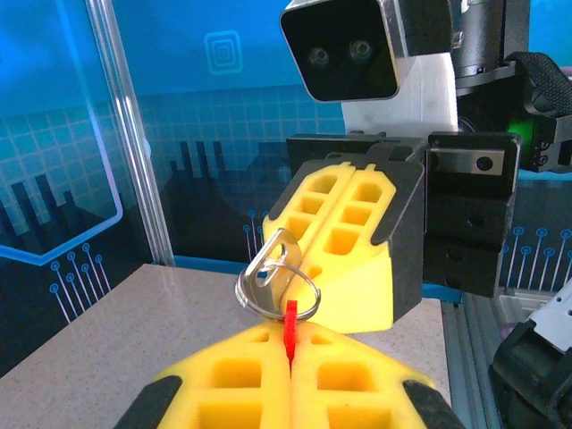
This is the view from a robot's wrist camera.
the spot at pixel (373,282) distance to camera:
0.108 meters
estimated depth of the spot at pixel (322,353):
0.073 meters
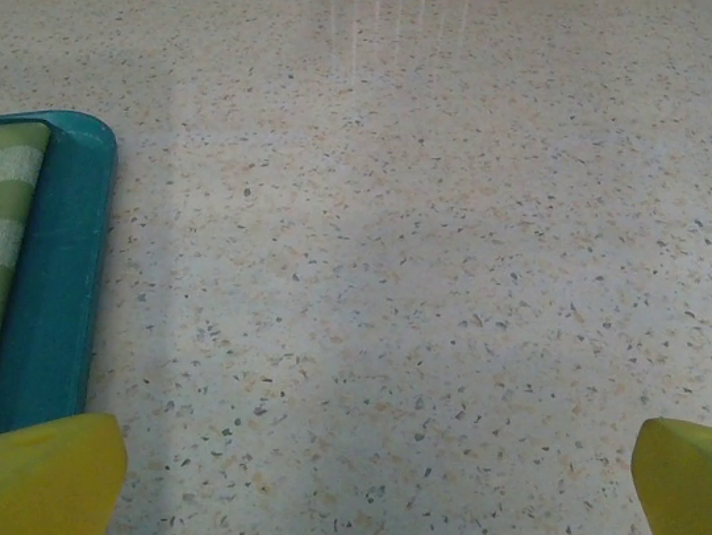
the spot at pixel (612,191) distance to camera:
0.246 meters
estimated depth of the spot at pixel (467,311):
0.199 meters
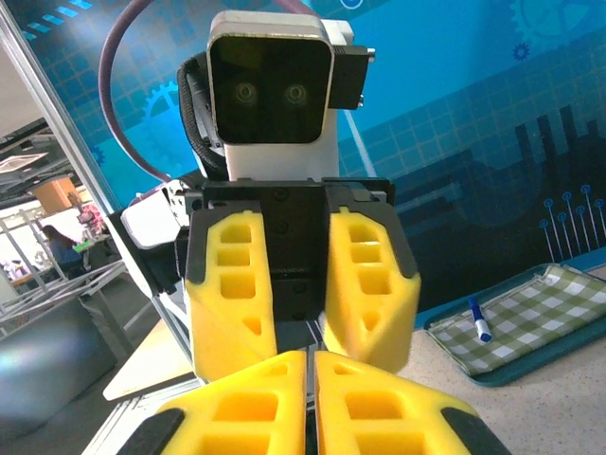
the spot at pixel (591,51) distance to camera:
0.664 meters
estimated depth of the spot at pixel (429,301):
0.814 meters
